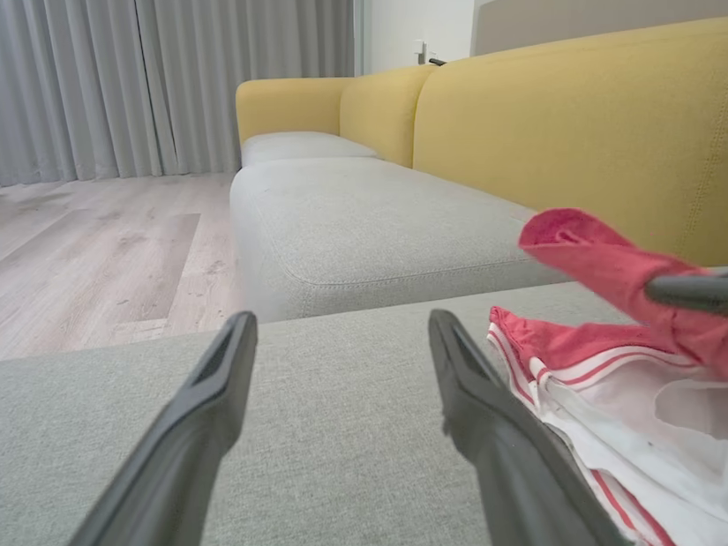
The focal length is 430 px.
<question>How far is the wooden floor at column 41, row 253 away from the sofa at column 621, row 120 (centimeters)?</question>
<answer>193.7 centimeters</answer>
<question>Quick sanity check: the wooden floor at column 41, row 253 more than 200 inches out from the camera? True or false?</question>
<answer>false</answer>
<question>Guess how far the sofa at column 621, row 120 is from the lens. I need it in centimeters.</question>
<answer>74.1 centimeters</answer>
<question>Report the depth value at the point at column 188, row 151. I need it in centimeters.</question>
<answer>331.2 centimeters</answer>
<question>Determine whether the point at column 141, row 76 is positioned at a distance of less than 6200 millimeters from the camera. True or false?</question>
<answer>true</answer>
